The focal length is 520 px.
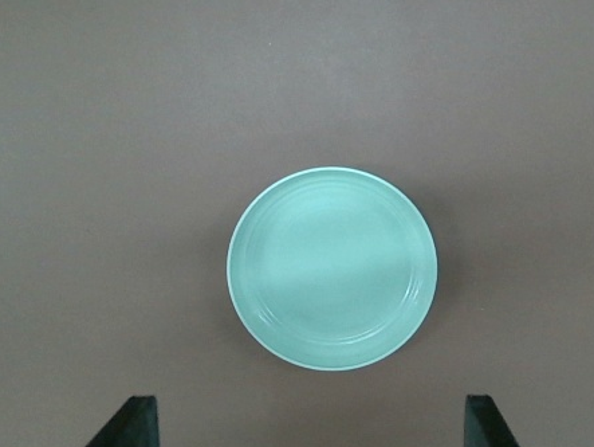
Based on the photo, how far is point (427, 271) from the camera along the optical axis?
49.2 centimetres

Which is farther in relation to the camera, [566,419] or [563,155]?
[566,419]

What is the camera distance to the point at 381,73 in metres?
0.479

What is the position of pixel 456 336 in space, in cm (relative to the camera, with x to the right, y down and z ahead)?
(16.2, 11.4, 51.7)

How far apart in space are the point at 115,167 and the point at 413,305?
31.7cm

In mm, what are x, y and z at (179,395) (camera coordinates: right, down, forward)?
(-120, 177, 554)

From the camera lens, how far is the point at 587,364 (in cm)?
51.1

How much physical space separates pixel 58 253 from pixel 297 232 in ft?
0.782

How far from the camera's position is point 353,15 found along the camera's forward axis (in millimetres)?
472

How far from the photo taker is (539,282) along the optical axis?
0.500 meters

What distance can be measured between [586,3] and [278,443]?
1.743 ft

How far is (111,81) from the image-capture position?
0.502 meters

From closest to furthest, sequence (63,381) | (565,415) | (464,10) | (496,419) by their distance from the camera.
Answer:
(496,419) → (464,10) → (565,415) → (63,381)

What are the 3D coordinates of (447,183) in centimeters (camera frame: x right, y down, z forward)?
(14.6, -3.9, 49.1)

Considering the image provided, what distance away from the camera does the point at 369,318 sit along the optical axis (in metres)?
0.514

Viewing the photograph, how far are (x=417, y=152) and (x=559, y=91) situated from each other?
14.6 centimetres

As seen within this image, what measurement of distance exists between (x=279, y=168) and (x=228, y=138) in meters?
0.056

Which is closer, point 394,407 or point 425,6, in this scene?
point 425,6

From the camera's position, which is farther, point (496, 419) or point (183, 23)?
point (183, 23)

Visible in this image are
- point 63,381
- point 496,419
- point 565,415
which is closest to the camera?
point 496,419

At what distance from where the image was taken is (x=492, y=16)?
1.511 feet

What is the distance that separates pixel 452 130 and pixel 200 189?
0.817 feet

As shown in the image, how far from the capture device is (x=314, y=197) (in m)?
0.500
